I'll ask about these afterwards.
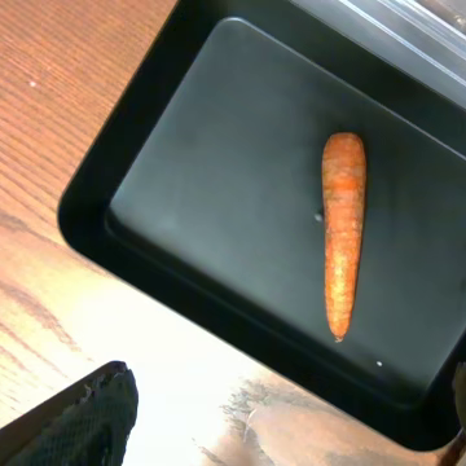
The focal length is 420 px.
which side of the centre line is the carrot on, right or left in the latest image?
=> right
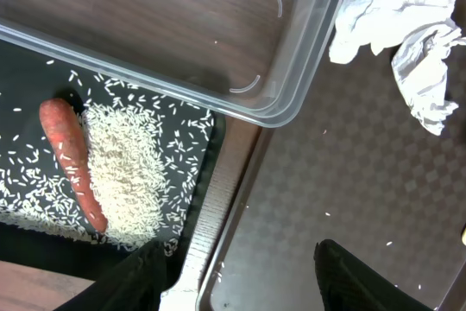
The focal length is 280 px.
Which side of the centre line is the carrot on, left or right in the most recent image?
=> left
